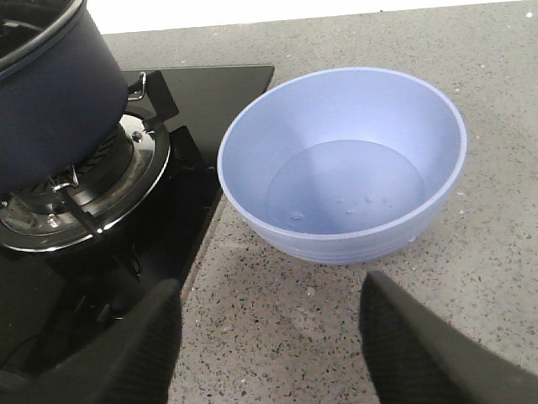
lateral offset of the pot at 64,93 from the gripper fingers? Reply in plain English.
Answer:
To line the gripper up with the pot, it needs to move 5.3 inches left.
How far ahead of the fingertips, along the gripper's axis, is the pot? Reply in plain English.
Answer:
Along where the gripper points, the separation between its tips and the pot is 7.2 inches.
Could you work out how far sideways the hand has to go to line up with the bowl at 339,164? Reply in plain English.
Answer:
The left-right offset of the bowl with respect to the end effector is 2.1 inches right.
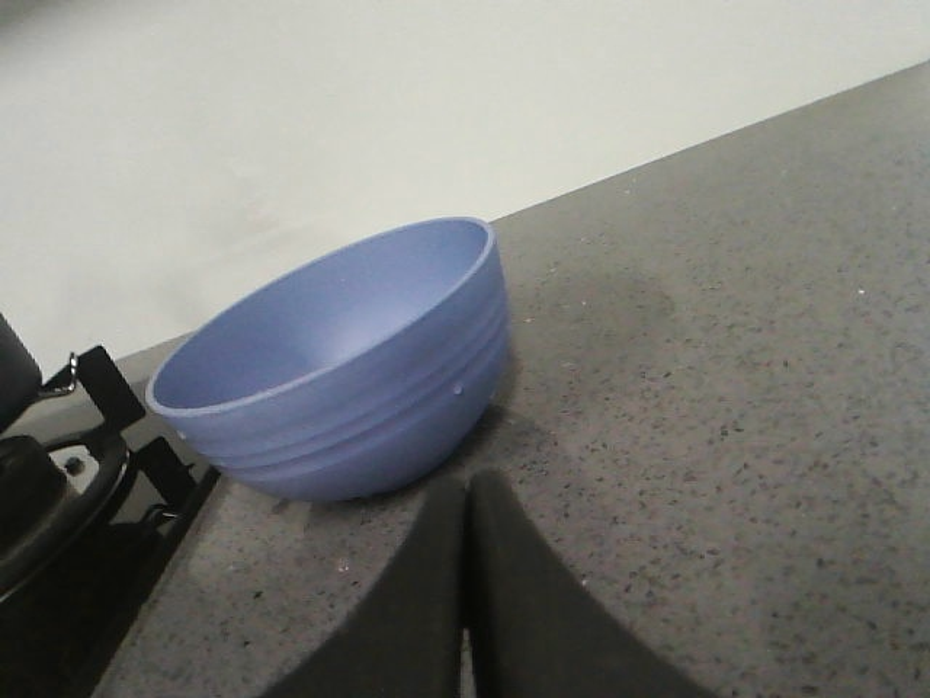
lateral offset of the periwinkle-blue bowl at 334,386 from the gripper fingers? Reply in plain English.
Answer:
To line the gripper up with the periwinkle-blue bowl, it needs to move 1.6 inches left.
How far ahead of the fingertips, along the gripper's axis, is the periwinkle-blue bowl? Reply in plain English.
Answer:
Along where the gripper points, the separation between its tips and the periwinkle-blue bowl is 4.0 inches.
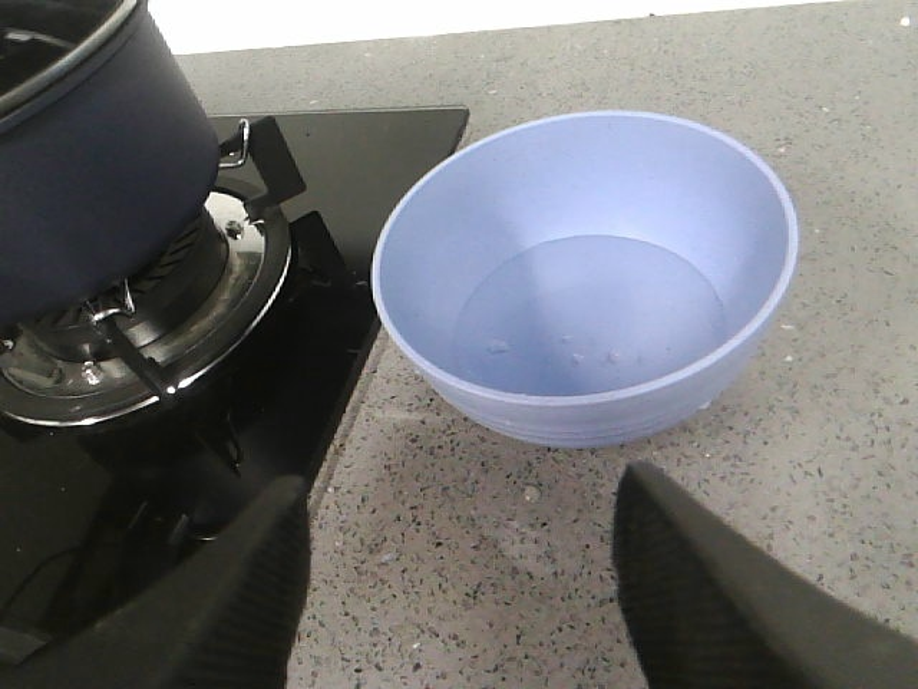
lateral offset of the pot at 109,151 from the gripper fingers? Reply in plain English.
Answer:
To line the gripper up with the pot at 109,151, it needs to move 5.3 inches left.
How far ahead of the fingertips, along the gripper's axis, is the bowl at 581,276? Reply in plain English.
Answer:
Along where the gripper points, the separation between its tips and the bowl is 8.2 inches.
